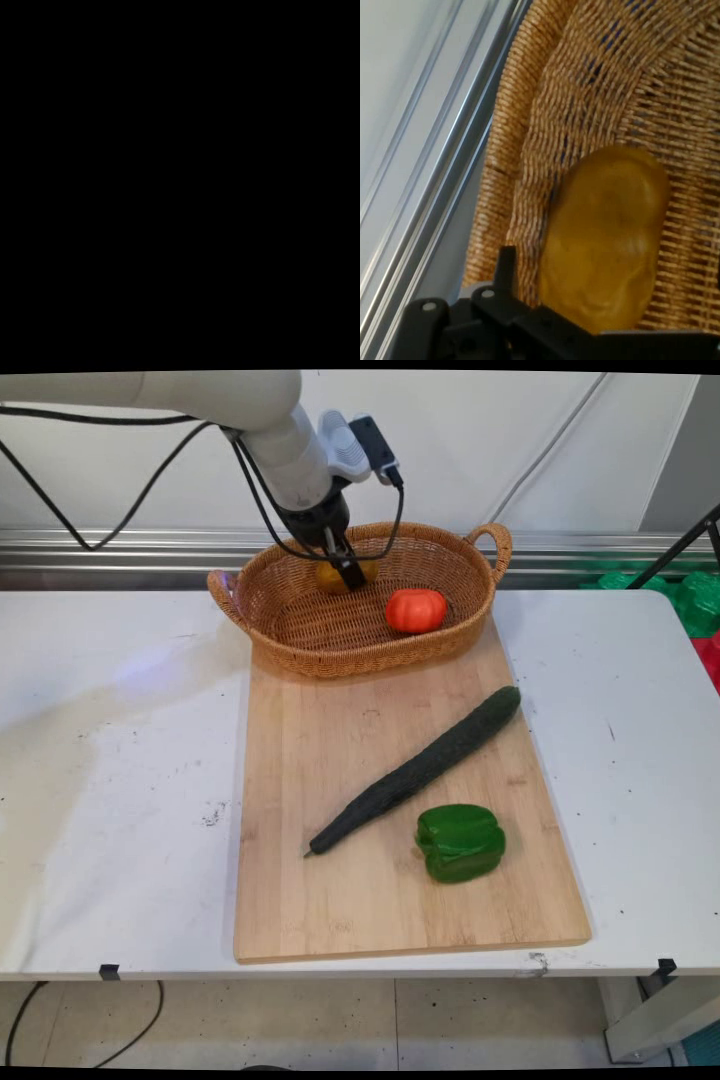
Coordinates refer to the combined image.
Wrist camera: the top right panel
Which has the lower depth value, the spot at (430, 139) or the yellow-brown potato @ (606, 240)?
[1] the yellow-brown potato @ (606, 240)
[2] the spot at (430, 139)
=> [1]
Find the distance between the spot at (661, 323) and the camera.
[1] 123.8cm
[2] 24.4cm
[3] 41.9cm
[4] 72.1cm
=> [2]
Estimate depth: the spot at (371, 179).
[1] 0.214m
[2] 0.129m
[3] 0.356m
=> [3]
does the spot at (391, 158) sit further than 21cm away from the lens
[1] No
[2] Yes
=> [2]
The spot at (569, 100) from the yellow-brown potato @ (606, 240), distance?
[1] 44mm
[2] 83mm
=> [2]
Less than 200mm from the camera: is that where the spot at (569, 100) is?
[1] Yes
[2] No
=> [2]
